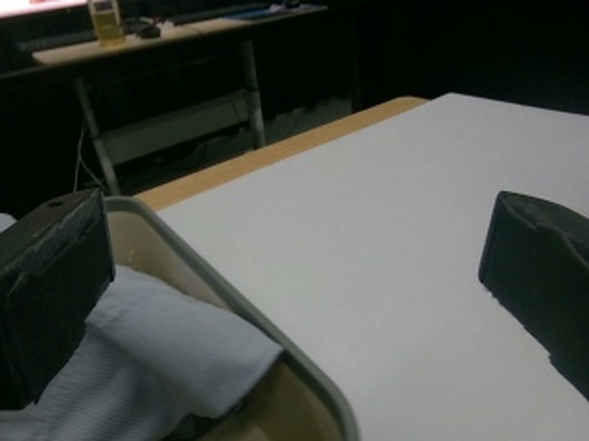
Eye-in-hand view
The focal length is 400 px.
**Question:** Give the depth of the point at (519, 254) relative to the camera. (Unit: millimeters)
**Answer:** Roughly 82 mm.

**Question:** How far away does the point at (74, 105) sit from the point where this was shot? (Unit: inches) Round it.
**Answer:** About 61 in.

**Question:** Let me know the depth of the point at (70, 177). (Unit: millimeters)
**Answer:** Somewhere near 1687 mm.

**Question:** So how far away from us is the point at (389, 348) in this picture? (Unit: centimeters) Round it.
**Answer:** I'd estimate 27 cm.

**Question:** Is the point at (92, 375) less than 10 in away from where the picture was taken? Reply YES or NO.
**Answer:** YES.

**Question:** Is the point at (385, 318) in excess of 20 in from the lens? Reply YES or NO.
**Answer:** NO.

